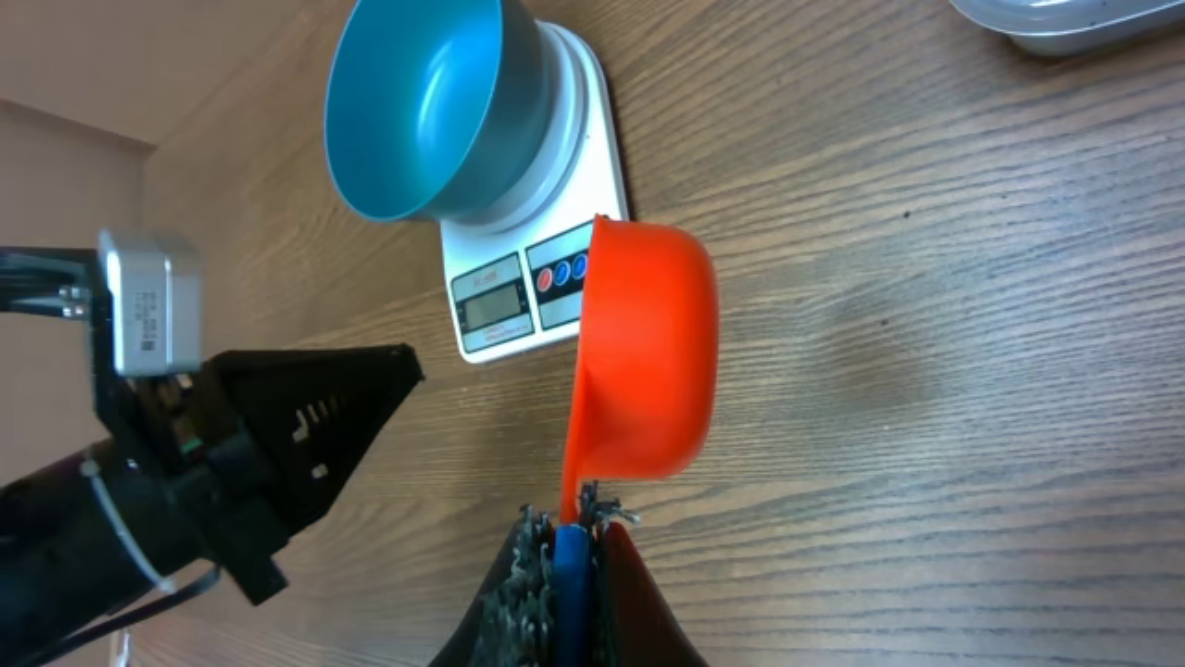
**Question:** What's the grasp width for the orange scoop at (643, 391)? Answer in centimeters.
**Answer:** 2.6 cm

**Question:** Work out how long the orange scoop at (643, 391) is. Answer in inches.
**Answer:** 2.0 in

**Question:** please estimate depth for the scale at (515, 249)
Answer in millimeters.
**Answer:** 397 mm

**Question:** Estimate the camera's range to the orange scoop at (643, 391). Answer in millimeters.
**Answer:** 109 mm

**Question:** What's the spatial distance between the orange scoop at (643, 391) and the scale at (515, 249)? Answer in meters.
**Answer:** 0.301 m

